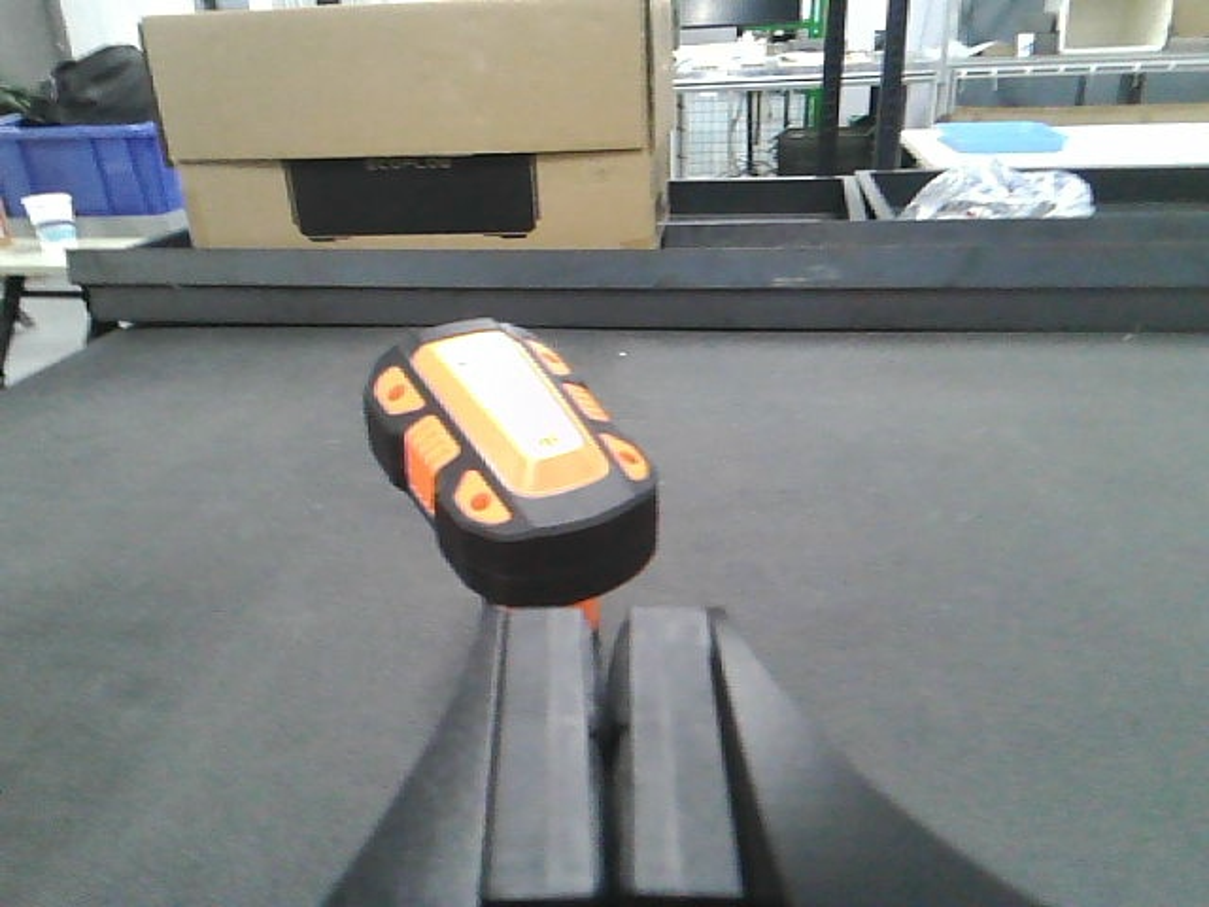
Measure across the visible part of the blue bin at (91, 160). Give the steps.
True size ~ 16.0 cm
Endpoints: (91, 125), (91, 214)
Size in the image = 214 - 125 = 89 px
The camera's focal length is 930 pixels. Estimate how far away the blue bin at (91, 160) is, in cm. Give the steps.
Distance = focal length * true size / size in the image = 930 * 16.0 / 89 = 167.2 cm
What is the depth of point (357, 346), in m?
0.906
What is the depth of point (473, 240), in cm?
94.2
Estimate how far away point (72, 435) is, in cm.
73.8
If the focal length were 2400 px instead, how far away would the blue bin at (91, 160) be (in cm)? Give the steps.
Distance = focal length * true size / size in the image = 2400 * 16.0 / 89 = 431.5 cm
